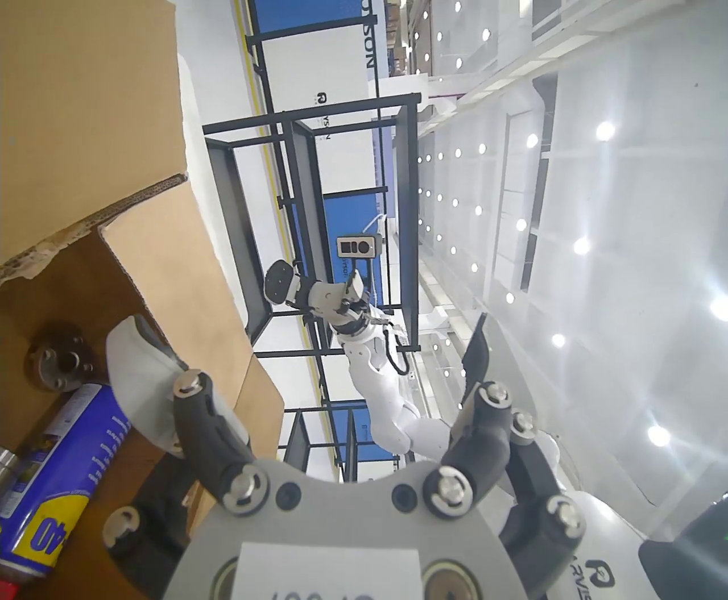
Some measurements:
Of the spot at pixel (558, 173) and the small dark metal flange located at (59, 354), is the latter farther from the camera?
No
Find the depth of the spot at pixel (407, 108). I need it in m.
0.683 m
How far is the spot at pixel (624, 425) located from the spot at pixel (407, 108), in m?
5.502 m
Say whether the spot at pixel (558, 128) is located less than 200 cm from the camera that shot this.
No
